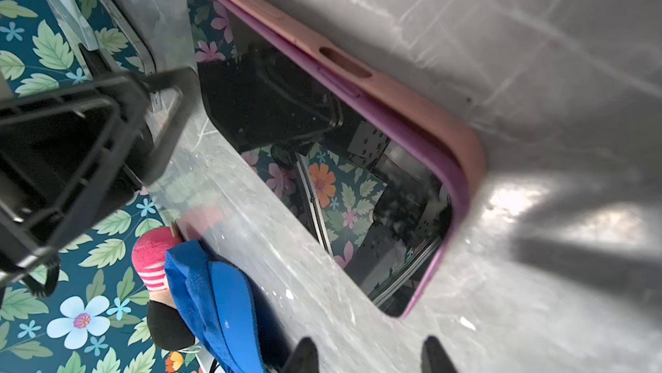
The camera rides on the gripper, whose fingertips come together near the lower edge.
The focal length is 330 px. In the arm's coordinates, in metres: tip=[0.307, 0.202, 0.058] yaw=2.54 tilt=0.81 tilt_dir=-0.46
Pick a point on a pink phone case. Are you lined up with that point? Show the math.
Pink phone case: at (434, 135)
Spot straight below the gripper: (417, 295)
Error right in the image ≈ -0.004 m
Error up in the image ≈ 0.052 m
Image right, in the arm's axes = (cos(yaw), sin(yaw)) = (cos(2.54), sin(2.54)) = (-0.824, 0.566)
Image up, in the arm's axes = (-sin(yaw), cos(yaw)) = (-0.566, -0.824)
Move = error right × image right + error up × image up = -0.004 × (-0.824, 0.566) + 0.052 × (-0.566, -0.824) = (-0.026, -0.045) m
Target = tip + move = (0.307, 0.202) + (-0.026, -0.045) = (0.281, 0.157) m
Distance to move = √((-0.026)² + (-0.045)²) = 0.052 m
Lined up (within 0.02 m)? 0.052 ≥ 0.02, so no
